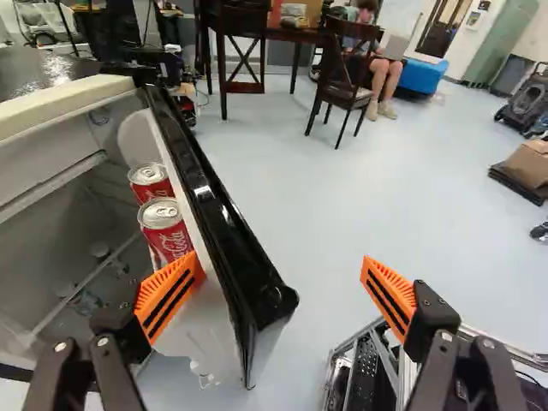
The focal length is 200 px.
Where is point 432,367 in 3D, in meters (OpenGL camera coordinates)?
(0.066, -0.068, -0.088)

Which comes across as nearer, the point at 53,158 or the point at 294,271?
the point at 53,158

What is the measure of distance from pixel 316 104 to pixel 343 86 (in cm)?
30.0

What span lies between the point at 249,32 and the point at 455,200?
2100 mm

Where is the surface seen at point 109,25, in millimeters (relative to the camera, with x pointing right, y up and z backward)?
(-1622, 1766, -1814)

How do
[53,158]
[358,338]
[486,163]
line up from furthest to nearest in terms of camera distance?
[486,163]
[358,338]
[53,158]

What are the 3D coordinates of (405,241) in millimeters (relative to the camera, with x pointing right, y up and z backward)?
(745, -169, -1236)

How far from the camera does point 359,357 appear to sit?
1.754 ft

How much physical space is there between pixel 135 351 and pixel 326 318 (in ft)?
2.94

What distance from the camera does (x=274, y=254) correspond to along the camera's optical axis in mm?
1044

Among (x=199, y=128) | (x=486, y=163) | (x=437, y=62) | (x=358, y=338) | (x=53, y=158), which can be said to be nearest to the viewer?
(x=53, y=158)

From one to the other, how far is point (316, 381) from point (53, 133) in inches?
38.01

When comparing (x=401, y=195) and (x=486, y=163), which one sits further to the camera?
(x=486, y=163)

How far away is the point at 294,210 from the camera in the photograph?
1.29m

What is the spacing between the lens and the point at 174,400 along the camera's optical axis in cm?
61.1

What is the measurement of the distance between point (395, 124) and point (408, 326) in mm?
3044

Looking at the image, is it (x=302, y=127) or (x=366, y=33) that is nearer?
(x=366, y=33)

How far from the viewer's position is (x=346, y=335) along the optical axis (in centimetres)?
83.6

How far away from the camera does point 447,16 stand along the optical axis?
4934 millimetres

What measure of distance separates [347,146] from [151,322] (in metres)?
2.13

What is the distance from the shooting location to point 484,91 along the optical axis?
5.05 m

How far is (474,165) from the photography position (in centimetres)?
208.3

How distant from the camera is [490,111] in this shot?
3.71 metres
